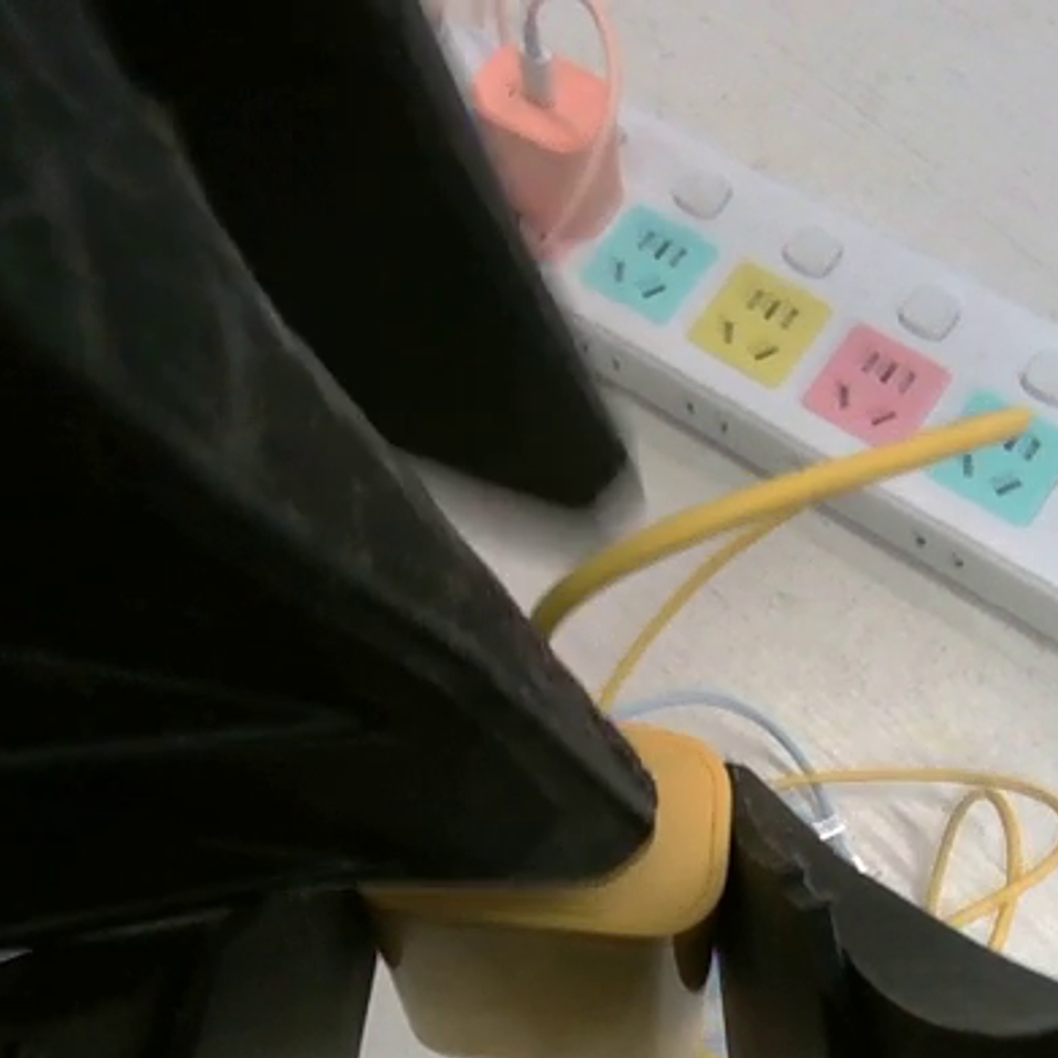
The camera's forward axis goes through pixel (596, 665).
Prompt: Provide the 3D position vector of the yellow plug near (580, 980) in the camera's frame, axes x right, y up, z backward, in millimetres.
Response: (-2, -36, -120)

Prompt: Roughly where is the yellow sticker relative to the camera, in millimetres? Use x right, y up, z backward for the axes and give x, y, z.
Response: (52, 107, -329)

